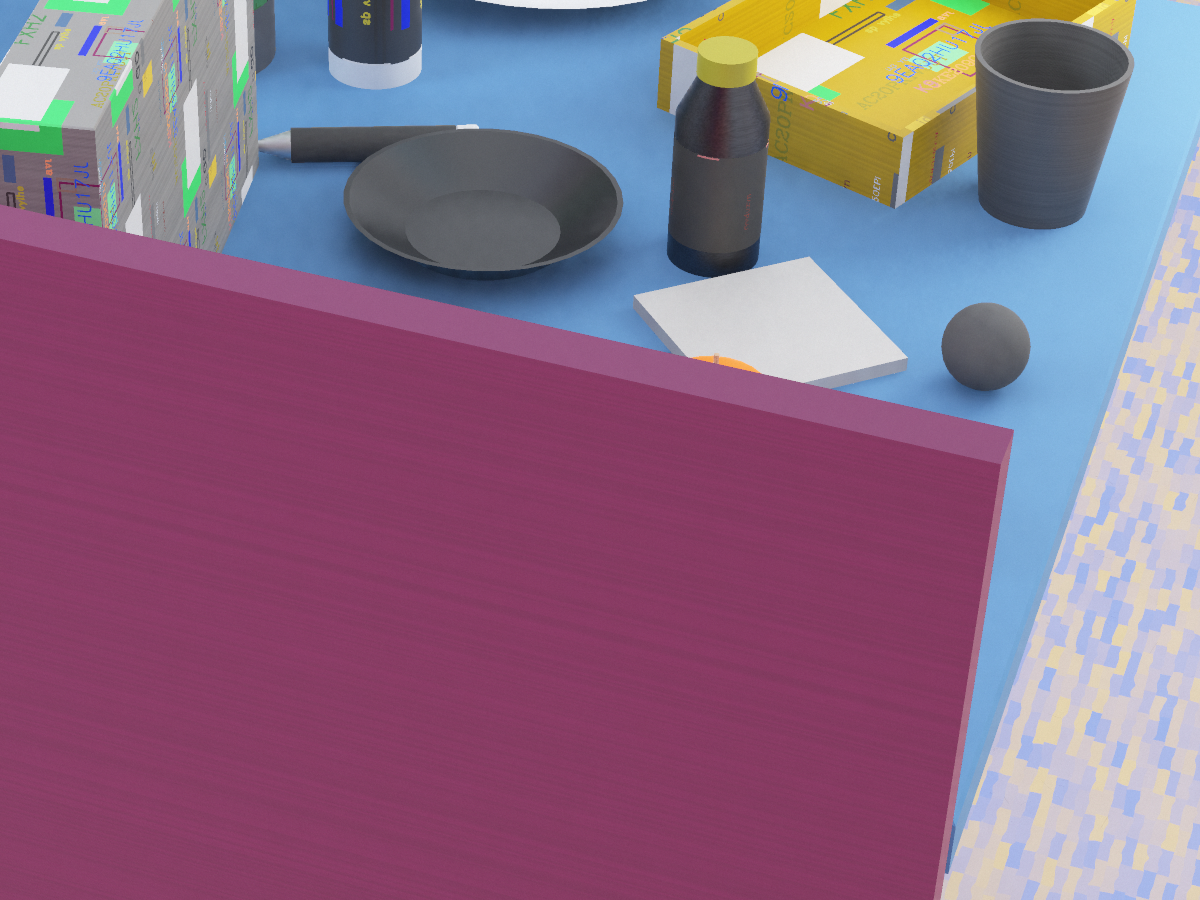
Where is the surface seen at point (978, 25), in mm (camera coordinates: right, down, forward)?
(226, -254, 1662)

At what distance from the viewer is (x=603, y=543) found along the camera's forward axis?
3.054 feet

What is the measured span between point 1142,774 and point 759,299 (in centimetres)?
81.9

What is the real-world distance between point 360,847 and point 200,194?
0.43 metres

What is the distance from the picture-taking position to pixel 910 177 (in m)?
1.49

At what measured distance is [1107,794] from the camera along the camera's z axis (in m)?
2.06

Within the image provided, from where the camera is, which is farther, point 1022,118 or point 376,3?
point 376,3

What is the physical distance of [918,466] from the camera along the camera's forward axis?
87.2cm

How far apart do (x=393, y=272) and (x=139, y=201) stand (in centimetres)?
20.6

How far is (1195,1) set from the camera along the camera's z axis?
313.9 centimetres

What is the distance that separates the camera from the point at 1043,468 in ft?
4.27

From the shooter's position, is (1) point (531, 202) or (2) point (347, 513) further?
(1) point (531, 202)

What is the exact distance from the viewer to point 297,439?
0.95 m

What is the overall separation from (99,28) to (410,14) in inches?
14.15

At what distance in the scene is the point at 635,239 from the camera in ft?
4.77

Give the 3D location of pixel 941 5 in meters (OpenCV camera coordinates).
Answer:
(0.207, -0.269, 1.682)

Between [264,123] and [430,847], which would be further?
[264,123]
